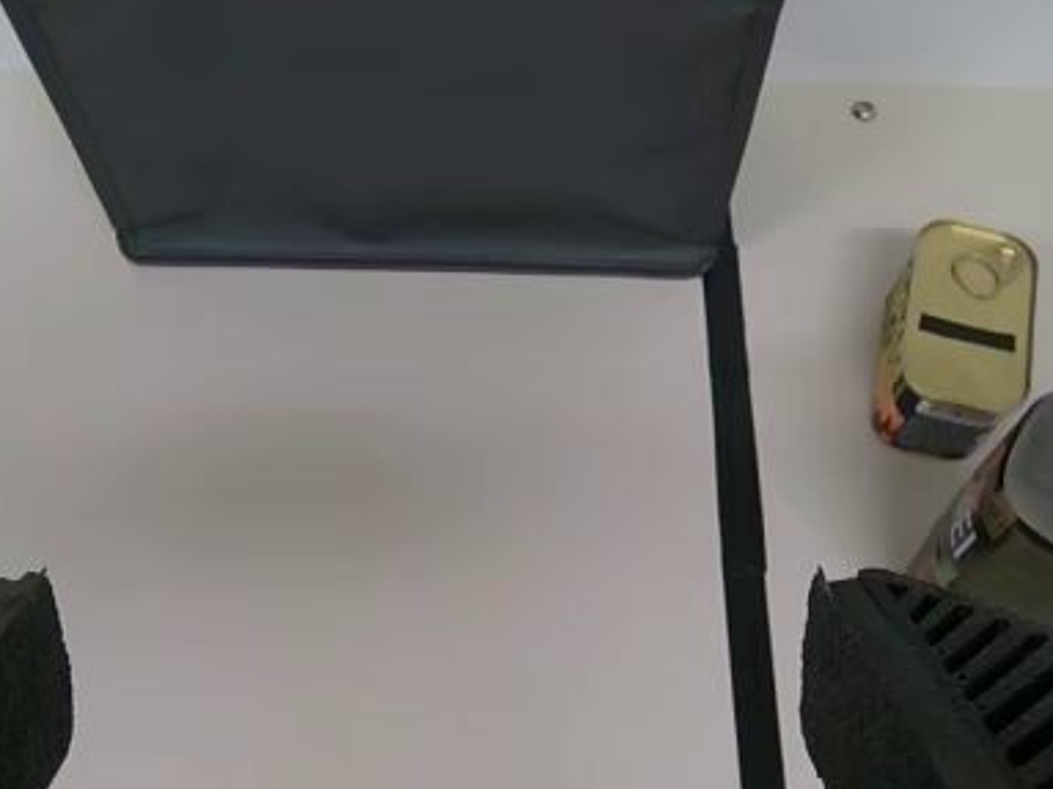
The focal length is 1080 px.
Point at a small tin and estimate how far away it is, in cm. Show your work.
Pixel: (960, 309)
Edges: (942, 454), (974, 226)
Apparent span = √((974 − 942)² + (454 − 226)²) = 230 px
Physical span ≈ 10.6 cm
Depth = focal length × physical span / apparent span = 1080 × 10.6 / 230 = 49.8 cm
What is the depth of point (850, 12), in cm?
55.2
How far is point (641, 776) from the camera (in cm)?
43.5
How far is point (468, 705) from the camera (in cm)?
44.6
